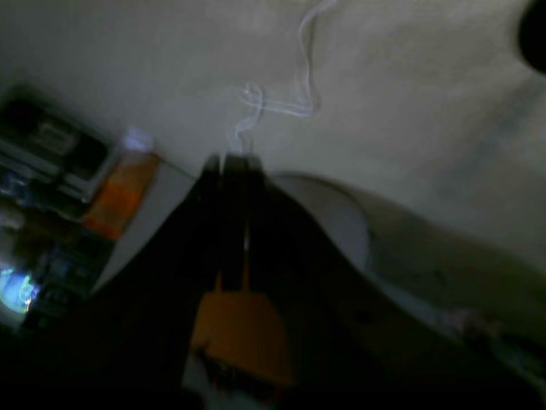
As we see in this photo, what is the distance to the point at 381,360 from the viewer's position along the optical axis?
1.97 inches

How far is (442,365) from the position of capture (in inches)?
2.04

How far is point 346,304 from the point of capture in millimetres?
62

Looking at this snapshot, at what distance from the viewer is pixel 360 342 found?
5.3 centimetres

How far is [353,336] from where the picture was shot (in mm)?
54

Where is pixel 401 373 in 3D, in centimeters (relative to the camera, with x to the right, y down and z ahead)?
(1.9, 2.5, 4.9)

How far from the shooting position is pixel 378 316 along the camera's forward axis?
0.198 ft

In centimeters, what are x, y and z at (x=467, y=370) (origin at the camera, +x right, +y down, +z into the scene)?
(3.0, 2.6, 5.2)

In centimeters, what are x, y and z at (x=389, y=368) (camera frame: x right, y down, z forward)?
(1.7, 2.5, 4.9)

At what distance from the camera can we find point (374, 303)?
6.3 centimetres

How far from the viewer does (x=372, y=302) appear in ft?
0.21

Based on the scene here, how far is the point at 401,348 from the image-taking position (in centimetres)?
5.3
